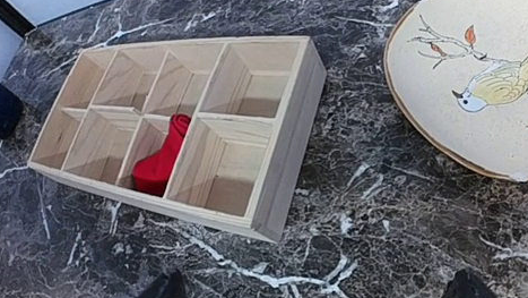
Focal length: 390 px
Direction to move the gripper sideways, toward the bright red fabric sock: left.
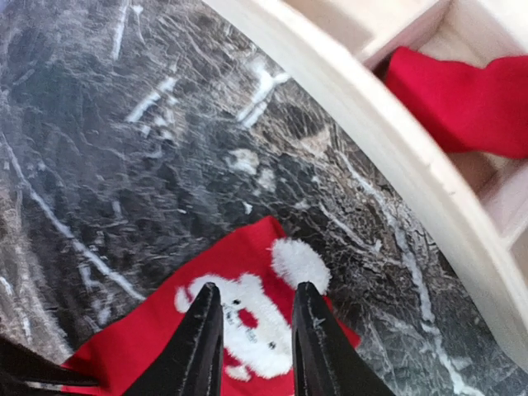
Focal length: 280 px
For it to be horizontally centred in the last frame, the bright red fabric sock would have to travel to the left.
